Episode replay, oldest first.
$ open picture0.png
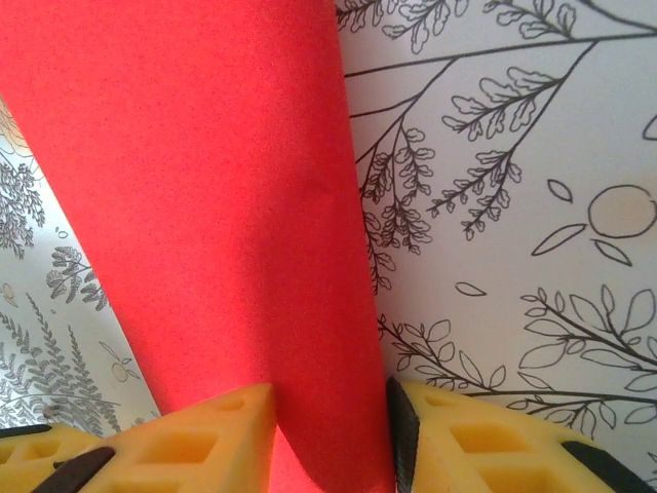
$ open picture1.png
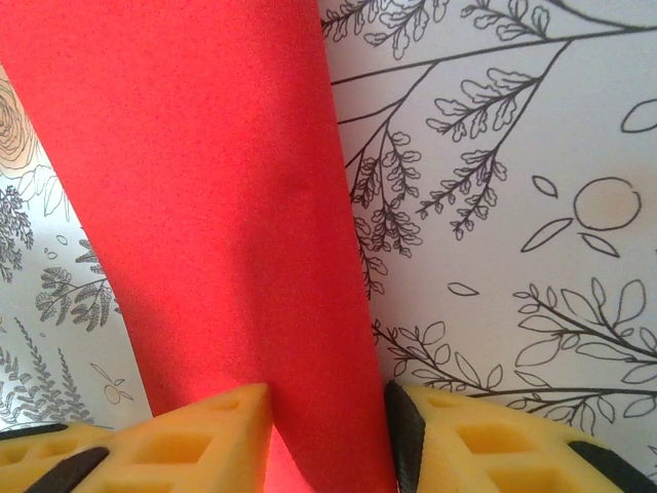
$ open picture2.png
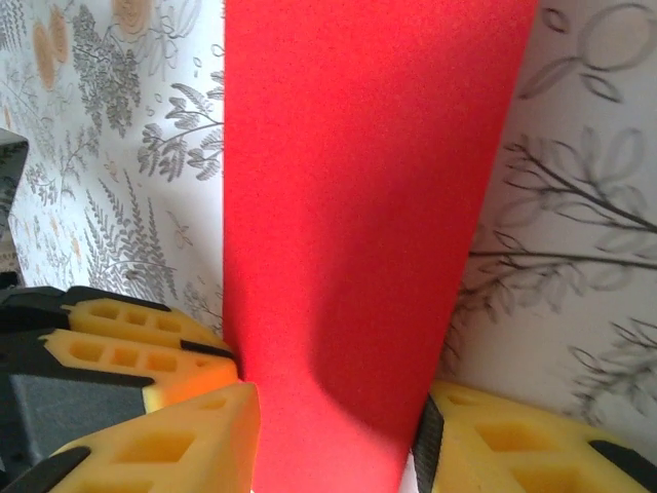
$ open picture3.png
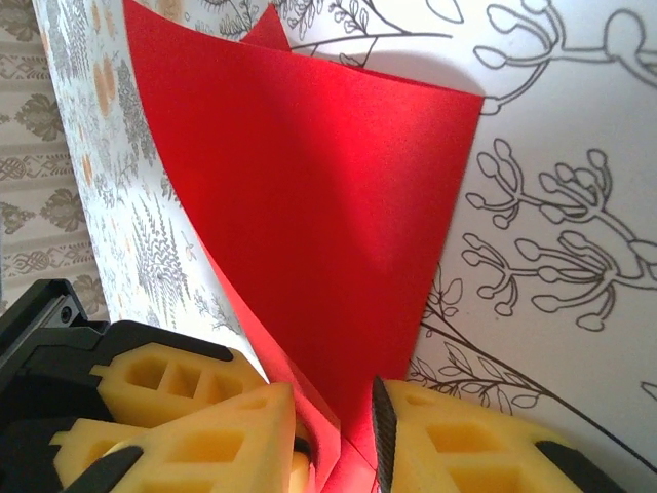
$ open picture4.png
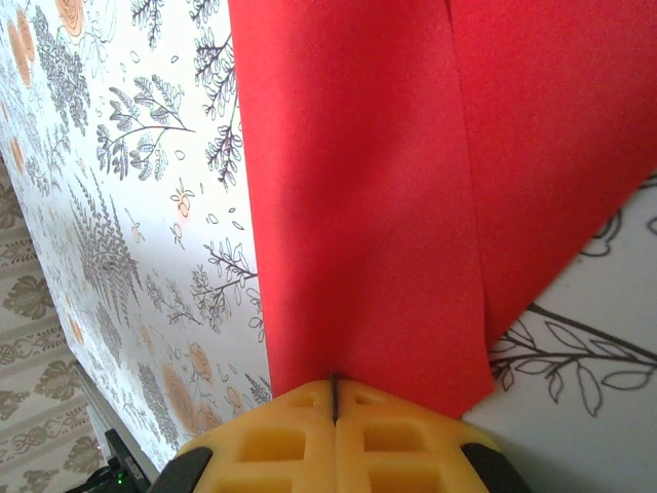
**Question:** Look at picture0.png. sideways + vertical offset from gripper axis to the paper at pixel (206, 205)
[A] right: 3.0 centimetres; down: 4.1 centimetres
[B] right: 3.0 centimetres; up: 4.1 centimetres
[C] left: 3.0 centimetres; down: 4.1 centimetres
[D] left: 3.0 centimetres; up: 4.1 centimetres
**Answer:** D

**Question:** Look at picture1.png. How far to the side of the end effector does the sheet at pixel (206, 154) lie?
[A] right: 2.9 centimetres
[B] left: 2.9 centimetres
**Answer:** B

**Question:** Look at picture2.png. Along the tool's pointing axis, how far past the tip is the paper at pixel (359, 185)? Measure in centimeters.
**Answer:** 1.9 centimetres

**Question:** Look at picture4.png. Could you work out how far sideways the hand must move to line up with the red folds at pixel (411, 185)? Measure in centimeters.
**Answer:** Right: 1.1 centimetres

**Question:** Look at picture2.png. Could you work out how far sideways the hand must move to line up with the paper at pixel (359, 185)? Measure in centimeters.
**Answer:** Right: 0.5 centimetres

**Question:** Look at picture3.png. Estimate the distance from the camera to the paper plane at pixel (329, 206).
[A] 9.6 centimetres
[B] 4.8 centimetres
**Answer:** A

